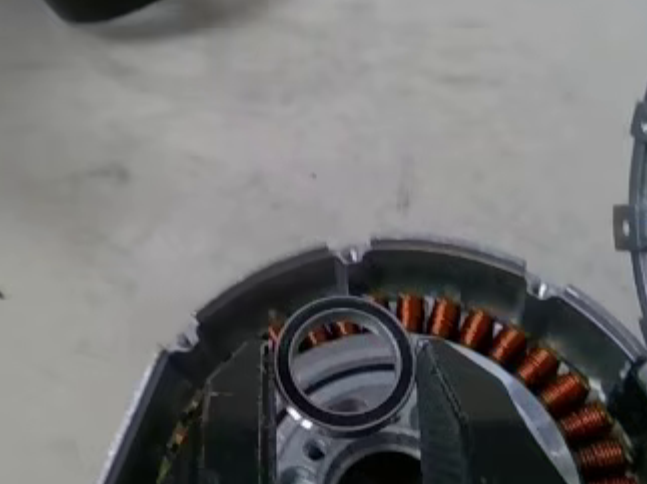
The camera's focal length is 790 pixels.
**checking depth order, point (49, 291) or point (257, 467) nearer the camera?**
point (257, 467)

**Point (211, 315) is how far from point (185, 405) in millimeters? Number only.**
16

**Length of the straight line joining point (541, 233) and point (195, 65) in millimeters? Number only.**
109

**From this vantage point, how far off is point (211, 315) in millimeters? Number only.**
135

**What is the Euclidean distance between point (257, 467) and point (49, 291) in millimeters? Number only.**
119

